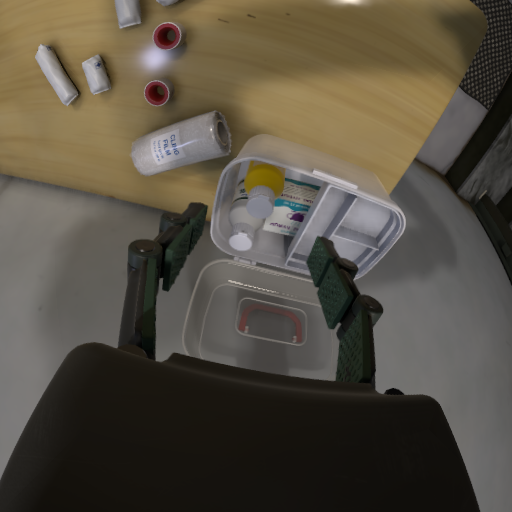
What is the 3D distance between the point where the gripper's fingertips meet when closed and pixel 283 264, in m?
0.174

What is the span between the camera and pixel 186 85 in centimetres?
24.3

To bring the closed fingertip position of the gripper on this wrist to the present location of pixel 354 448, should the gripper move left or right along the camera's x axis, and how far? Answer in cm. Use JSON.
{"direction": "right", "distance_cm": 1.6}

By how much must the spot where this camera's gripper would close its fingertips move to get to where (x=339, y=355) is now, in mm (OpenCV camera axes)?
(38, 55, -58)

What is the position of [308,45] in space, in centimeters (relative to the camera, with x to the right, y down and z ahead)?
(5.4, -21.5, 19.5)

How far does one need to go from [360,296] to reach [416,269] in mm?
477

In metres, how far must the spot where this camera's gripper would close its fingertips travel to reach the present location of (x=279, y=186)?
0.104

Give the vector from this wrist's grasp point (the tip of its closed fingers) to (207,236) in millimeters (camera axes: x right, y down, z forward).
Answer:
(-79, -24, 230)

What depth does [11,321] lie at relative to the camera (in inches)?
8.90

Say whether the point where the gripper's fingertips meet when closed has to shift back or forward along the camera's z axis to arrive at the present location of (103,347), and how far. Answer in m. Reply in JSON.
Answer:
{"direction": "back", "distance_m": 0.129}

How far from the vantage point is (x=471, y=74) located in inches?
23.85

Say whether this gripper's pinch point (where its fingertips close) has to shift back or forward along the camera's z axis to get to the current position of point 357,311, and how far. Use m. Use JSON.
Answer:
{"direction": "back", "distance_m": 0.054}

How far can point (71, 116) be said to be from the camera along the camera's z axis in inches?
10.63

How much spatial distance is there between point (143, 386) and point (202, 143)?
0.844ft

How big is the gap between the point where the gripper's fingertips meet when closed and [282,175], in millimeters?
117

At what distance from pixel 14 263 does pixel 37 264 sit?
0.049 metres

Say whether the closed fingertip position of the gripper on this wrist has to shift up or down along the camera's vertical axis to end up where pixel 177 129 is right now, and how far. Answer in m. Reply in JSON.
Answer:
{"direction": "up", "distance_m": 0.132}

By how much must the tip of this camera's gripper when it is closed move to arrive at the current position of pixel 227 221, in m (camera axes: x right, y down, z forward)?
(-0.040, -0.039, 0.169)

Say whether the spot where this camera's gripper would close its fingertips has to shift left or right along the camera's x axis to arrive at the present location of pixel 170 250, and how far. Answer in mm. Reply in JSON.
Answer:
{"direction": "left", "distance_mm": 41}

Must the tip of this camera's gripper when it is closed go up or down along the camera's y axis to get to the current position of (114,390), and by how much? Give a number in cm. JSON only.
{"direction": "down", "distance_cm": 2.9}
